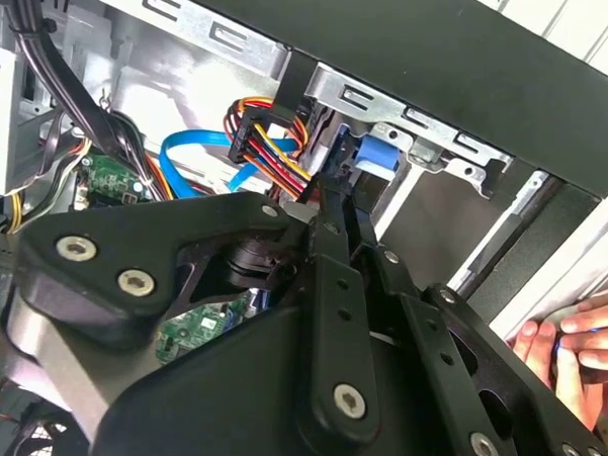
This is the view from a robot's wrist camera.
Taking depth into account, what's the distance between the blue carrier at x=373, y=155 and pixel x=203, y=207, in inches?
Around 3.3in.
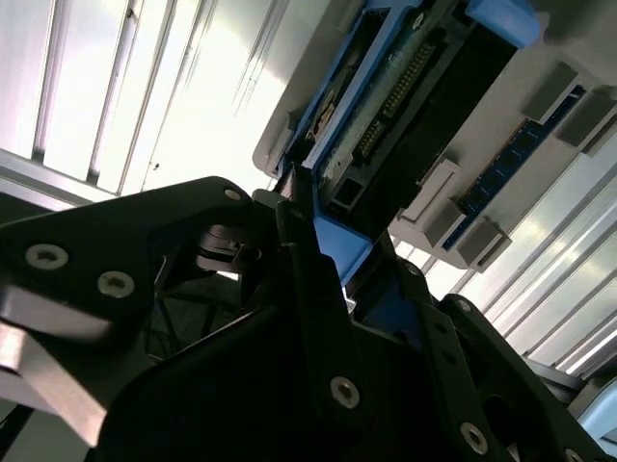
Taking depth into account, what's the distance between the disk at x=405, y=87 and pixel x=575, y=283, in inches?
Around 13.4in.
